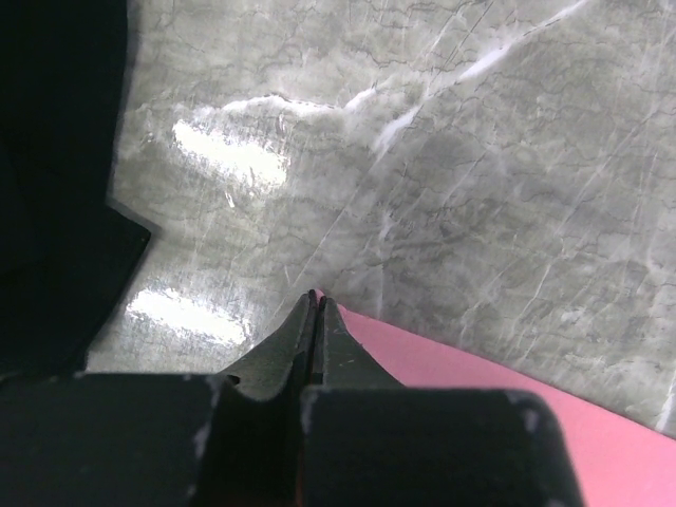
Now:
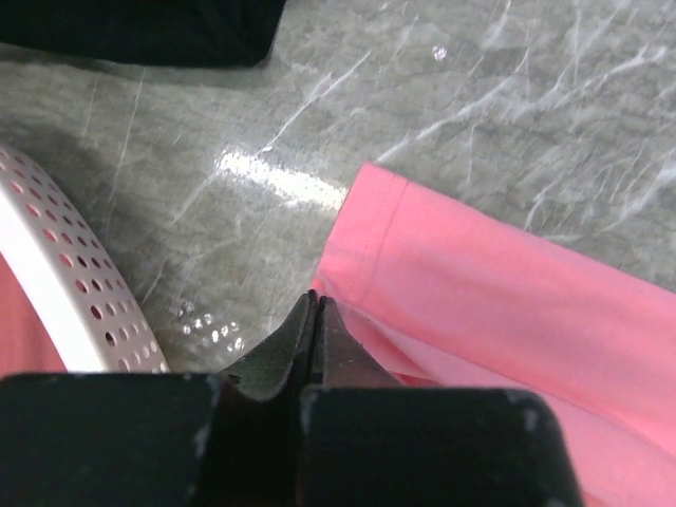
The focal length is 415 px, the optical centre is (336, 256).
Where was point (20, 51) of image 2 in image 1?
out of view
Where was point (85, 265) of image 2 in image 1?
out of view
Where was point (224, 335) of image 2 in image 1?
out of view
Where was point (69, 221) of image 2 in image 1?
out of view
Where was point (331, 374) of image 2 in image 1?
on the gripper
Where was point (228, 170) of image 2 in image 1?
out of view
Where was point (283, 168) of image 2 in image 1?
out of view
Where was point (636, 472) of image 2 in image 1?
out of view
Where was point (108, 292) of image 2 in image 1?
out of view
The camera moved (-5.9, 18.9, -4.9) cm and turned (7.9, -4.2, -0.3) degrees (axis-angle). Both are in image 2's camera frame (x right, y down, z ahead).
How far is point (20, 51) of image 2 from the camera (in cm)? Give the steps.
Match in image 1: out of view, so can't triangulate
Depth by eye ~ 21.0 cm
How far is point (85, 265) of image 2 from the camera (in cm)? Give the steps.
Match in image 1: out of view, so can't triangulate
Depth by eye ~ 17.0 cm
